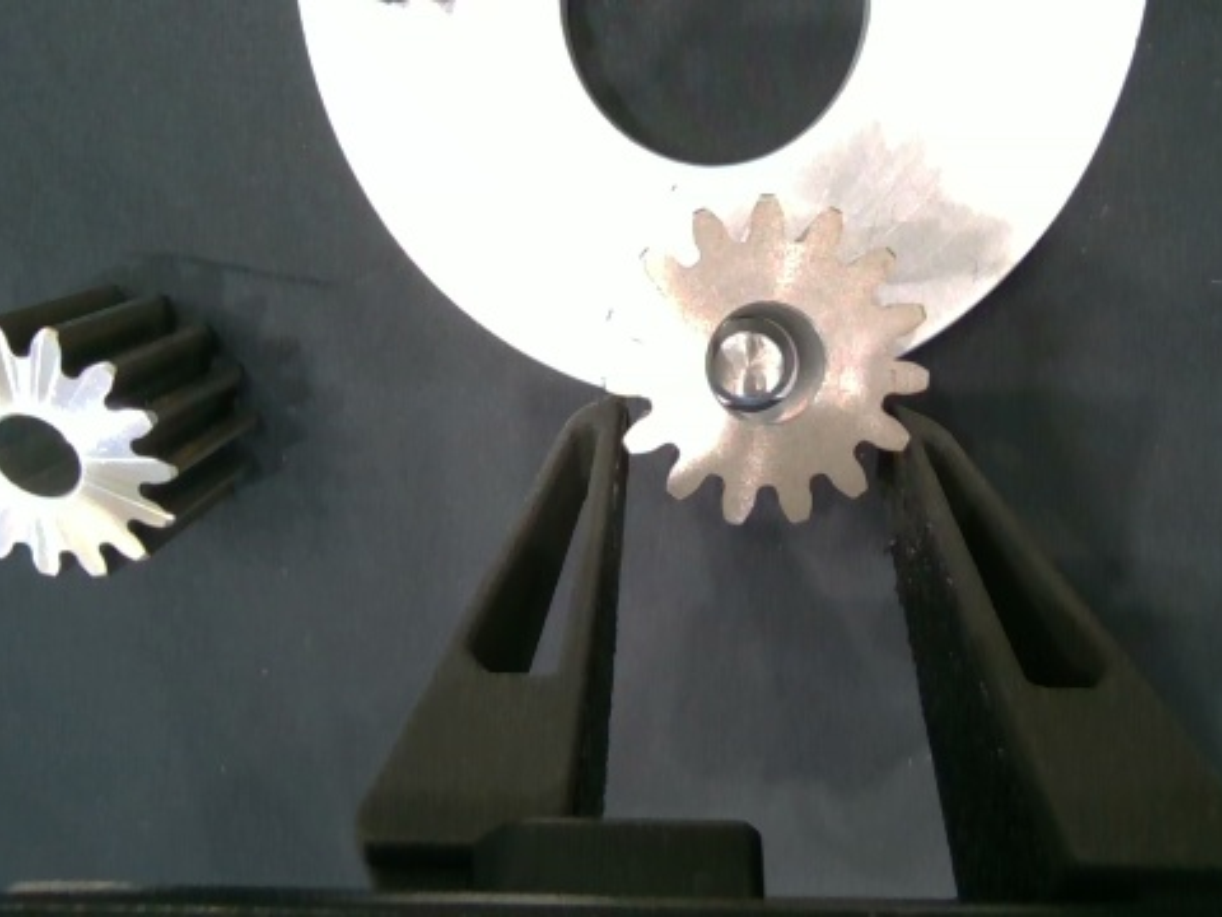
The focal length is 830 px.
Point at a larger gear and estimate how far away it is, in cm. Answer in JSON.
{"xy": [775, 370], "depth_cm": 11.1}
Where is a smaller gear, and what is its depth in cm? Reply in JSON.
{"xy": [80, 429], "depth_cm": 14.2}
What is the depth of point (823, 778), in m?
0.203
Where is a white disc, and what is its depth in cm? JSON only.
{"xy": [525, 202], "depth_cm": 14.7}
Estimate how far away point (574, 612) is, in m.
0.084
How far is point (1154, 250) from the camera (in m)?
0.152
